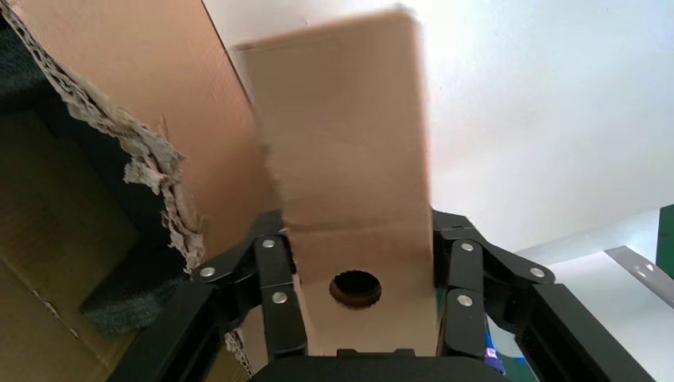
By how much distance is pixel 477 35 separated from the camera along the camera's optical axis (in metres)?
0.276

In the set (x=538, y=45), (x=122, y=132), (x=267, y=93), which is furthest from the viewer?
(x=538, y=45)

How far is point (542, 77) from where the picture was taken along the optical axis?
0.969 ft

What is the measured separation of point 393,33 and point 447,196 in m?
0.285

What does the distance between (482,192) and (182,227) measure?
0.957 feet

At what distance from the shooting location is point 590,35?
0.278m

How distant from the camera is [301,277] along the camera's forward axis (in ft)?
0.431

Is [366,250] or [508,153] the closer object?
[366,250]

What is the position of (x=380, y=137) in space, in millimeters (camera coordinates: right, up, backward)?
(13, 17, -104)

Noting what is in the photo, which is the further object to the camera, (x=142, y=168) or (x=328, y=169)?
(x=142, y=168)

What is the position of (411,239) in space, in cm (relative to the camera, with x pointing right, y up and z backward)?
(2.6, -1.6, -12.1)

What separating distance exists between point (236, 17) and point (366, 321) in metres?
0.238

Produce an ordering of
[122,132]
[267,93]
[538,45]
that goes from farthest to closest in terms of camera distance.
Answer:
1. [538,45]
2. [122,132]
3. [267,93]

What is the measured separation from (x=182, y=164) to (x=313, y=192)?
0.090 metres

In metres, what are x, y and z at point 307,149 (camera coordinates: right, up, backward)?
(-0.009, 0.014, -0.108)

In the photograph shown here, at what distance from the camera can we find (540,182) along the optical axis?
34.9 centimetres

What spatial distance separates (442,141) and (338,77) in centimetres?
24.7

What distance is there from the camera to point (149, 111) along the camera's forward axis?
16.0cm

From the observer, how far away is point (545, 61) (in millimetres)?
289

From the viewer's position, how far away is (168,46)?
189 millimetres

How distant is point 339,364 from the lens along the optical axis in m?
0.071

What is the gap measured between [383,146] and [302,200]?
0.106 ft

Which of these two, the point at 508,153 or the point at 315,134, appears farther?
the point at 508,153
